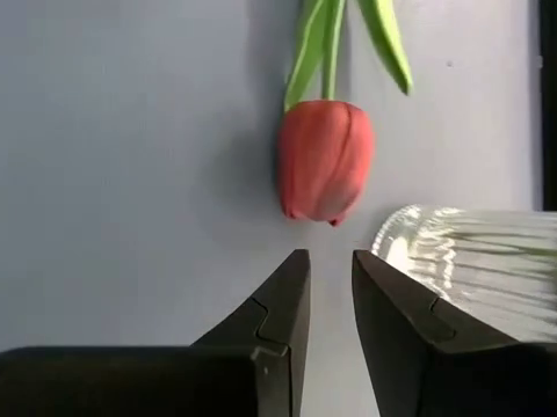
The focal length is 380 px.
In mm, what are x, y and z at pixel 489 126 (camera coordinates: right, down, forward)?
(127, -49, 217)

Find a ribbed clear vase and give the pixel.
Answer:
(537, 261)

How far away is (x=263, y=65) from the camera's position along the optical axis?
0.462ft

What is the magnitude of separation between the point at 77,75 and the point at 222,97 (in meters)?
0.044

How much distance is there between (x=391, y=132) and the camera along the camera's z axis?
6.92 inches

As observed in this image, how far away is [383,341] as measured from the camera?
0.078 metres

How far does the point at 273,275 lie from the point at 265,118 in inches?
2.89

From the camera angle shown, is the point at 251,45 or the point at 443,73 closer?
the point at 251,45

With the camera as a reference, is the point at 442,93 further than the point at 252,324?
Yes

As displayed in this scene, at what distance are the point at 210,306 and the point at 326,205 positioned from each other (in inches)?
2.09

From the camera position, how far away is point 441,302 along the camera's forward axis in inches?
2.80

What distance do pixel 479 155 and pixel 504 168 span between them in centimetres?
2.8

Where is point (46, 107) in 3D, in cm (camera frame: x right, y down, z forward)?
(-6.3, -2.8, 10.7)

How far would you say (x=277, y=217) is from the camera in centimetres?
14.5

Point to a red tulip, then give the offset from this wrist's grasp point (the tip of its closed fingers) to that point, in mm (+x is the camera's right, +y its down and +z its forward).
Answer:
(327, 159), offset (-2, -33, 13)

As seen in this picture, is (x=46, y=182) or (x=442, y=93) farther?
(x=442, y=93)

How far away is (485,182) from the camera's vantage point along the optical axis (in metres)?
0.217

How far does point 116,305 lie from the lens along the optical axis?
11.7cm

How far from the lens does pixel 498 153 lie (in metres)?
0.223
